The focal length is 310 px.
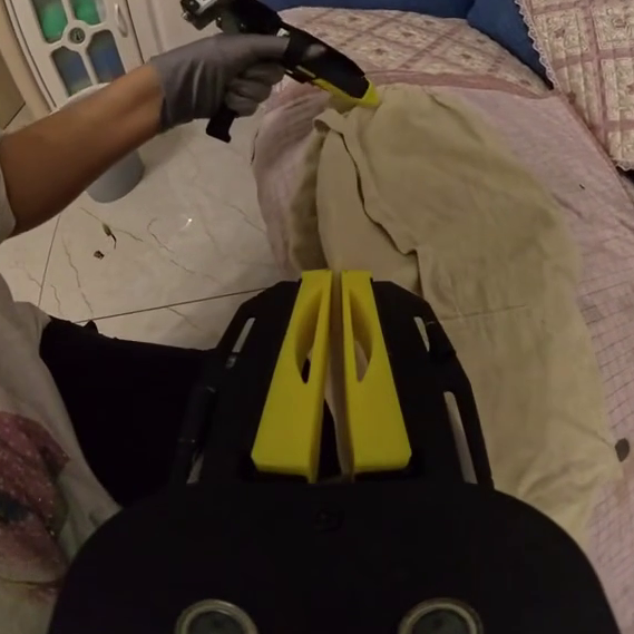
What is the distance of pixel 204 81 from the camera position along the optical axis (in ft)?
0.74

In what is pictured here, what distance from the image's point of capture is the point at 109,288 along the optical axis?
1.00m

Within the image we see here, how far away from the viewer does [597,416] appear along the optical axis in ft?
0.80

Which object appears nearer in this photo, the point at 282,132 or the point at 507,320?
the point at 507,320

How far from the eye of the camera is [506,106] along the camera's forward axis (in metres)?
0.44

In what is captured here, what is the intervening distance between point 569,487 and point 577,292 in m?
0.24

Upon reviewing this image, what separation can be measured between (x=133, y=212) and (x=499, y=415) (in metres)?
1.35

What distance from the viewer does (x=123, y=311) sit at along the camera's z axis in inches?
38.24

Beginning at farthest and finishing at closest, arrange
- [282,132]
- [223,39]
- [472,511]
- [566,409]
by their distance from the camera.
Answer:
[282,132], [566,409], [223,39], [472,511]

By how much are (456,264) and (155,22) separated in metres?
1.49

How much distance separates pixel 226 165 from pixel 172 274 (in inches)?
20.48

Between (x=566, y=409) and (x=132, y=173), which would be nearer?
(x=566, y=409)

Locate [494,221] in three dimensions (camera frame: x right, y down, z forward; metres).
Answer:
(0.205, -0.107, 0.310)

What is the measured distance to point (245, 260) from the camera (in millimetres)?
1017

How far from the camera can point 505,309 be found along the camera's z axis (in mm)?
282

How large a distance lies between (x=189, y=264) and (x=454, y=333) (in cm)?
95.6

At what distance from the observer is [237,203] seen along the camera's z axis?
3.602 ft

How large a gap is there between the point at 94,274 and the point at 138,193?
0.39 metres

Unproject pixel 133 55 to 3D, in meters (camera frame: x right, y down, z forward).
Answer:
(-0.837, -1.070, 0.902)

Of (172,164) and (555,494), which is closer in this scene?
(555,494)

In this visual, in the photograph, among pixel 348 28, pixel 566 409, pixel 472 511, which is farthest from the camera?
pixel 348 28

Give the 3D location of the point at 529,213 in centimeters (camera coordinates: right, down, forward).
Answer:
(25.8, -12.0, 30.6)

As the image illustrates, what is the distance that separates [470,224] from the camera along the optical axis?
310 mm
